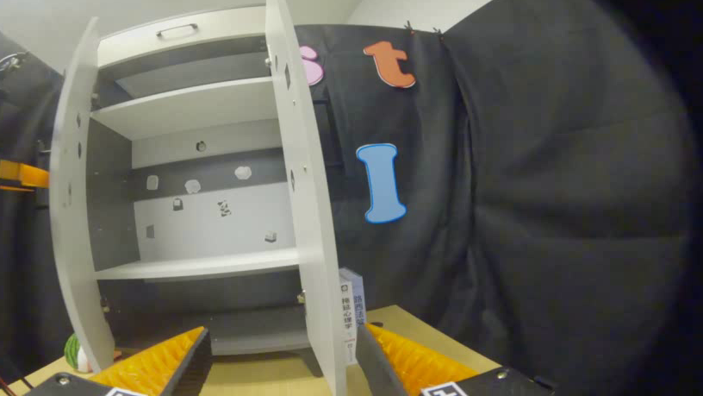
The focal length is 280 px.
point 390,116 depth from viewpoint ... 99.5 centimetres
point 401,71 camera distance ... 104.0 centimetres
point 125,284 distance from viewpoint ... 51.2 centimetres
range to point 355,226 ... 93.7 centimetres
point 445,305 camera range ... 104.5 centimetres
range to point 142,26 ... 43.8 centimetres
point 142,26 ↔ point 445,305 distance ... 152.4 centimetres
